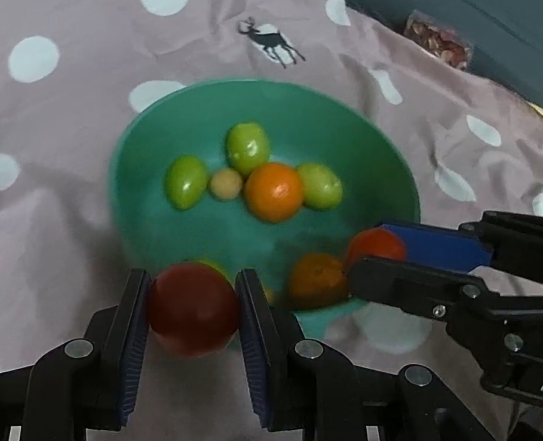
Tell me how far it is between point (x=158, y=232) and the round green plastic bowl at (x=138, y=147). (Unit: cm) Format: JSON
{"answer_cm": 6.6}
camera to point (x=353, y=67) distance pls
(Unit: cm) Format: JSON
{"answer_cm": 50.3}
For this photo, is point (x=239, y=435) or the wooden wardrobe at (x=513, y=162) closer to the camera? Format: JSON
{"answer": null}
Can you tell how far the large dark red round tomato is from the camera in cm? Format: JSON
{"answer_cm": 10.1}
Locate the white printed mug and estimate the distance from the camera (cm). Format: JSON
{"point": null, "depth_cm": null}
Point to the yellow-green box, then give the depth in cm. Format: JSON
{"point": null, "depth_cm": null}
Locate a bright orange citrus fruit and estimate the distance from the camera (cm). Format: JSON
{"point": [274, 192], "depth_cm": 27.2}
